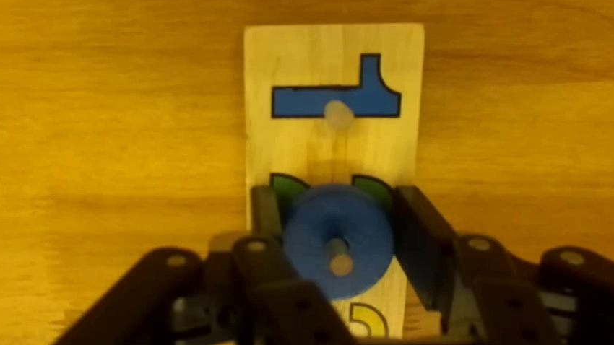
Question: At what distance from the camera does the blue disc seen at x=313, y=237 appear? Round it. Reply in plain English.
Answer: Somewhere near 6 inches.

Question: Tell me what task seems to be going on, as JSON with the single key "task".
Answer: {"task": "placing a blue disc on or removing it from a peg on a wooden board"}

Question: How much distance separates the camera from the narrow light wood board seen at x=289, y=150? Round it. Reply in plain English.
Answer: It's roughly 7 inches from the lens.

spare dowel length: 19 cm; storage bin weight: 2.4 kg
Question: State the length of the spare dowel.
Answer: 19 cm

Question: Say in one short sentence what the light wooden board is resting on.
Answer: The light wooden board is on a brown wooden surface.

Question: Compare the depth of the point at x=55, y=185 and the point at x=545, y=315; which is closer to the camera? Reply in plain English.
Answer: Going with the point at x=545, y=315.

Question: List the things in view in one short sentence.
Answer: In view are a blue disc, a light wooden board with pegs and painted shapes, dark gripper fingers and a wooden surface.

